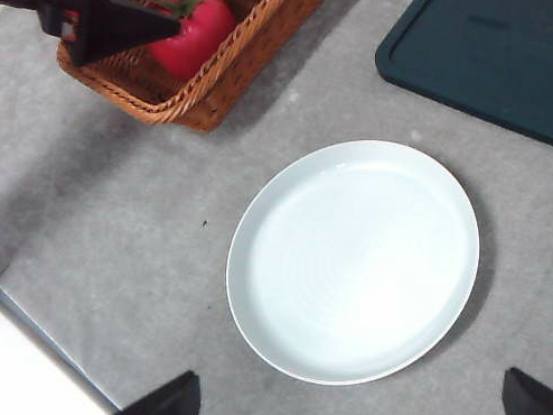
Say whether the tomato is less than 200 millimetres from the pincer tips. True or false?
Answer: False.
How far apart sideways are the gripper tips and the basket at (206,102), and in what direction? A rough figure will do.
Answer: Left: 124 millimetres.
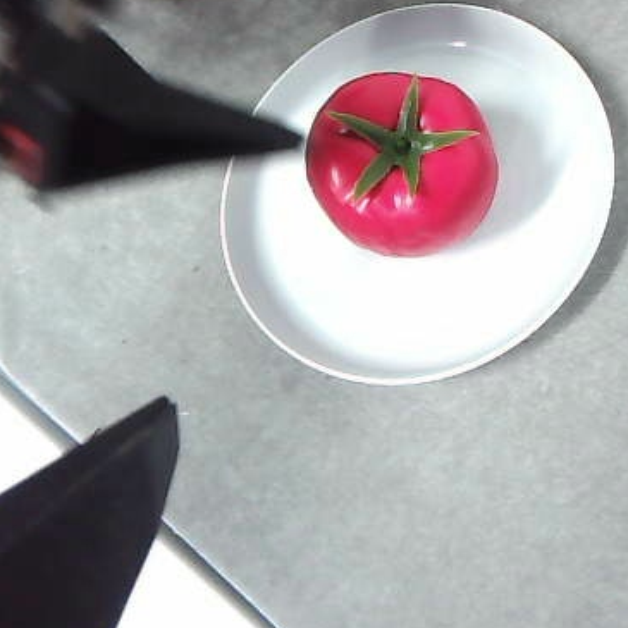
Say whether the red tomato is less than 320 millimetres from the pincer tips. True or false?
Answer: True.
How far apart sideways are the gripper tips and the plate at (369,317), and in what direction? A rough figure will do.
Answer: Left: 20 millimetres.
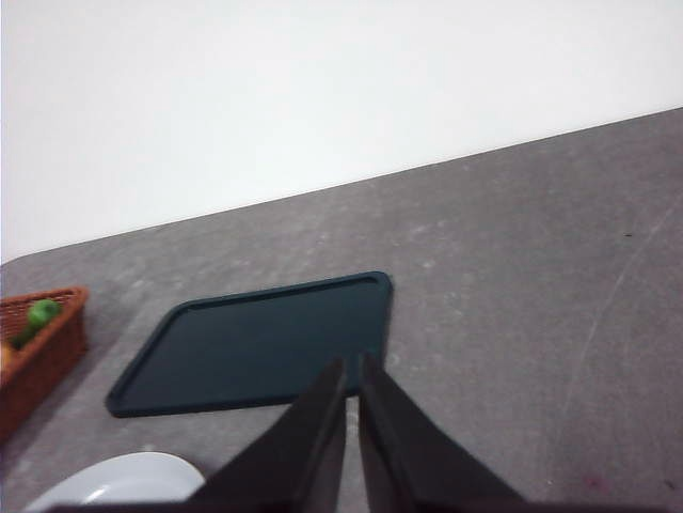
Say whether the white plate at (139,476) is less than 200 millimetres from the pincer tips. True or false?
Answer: False.
